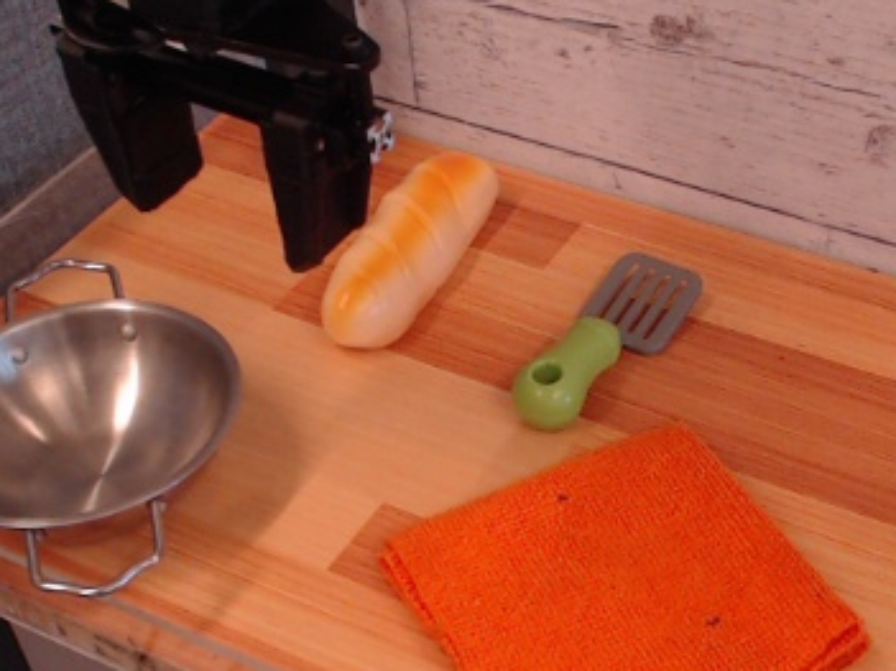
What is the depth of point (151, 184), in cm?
43.0
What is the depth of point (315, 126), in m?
0.373
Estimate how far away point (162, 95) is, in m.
0.421
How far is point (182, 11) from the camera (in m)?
0.370
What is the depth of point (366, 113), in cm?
37.7
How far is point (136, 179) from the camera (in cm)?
42.4
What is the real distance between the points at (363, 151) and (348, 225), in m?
0.041
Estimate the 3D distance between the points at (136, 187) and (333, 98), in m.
0.080
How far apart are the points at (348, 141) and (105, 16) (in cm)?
7.7
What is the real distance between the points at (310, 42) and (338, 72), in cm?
1.2
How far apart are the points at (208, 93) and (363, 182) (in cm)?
4.5
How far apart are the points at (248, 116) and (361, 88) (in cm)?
3.8
